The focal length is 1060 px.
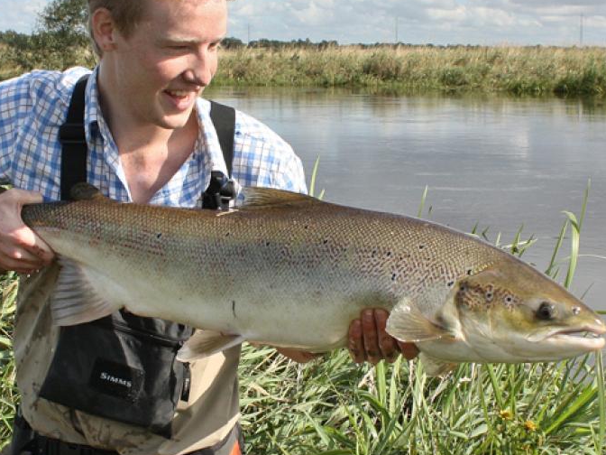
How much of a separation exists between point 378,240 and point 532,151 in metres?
13.2

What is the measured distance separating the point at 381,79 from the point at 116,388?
35.1 metres

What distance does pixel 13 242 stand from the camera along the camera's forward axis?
9.32 feet

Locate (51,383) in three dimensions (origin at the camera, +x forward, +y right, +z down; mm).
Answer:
(2917, -696, 431)

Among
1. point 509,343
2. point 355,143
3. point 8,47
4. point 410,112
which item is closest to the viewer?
point 509,343

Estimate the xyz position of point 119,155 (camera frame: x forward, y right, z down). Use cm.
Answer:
(312, -54, -21)

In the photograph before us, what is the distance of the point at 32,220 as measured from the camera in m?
2.88

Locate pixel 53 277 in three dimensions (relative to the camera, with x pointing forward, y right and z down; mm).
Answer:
(3034, -717, 144)

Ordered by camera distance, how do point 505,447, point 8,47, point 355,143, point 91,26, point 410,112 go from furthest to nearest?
point 8,47 > point 410,112 > point 355,143 > point 505,447 > point 91,26

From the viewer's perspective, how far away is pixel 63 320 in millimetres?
2844

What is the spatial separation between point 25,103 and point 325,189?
8.12m

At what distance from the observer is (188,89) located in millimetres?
2972

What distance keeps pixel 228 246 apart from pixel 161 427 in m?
0.58

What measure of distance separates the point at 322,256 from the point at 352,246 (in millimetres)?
81

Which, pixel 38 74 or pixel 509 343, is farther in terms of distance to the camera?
pixel 38 74

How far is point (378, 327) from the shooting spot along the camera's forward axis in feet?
8.90

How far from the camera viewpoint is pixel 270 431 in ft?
14.7

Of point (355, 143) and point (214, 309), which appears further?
point (355, 143)

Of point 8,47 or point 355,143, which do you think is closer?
point 355,143

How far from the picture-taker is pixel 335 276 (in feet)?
8.92

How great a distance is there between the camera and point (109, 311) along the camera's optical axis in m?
2.86

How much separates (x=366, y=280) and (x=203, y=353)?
0.46m

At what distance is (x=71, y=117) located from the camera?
3077 mm
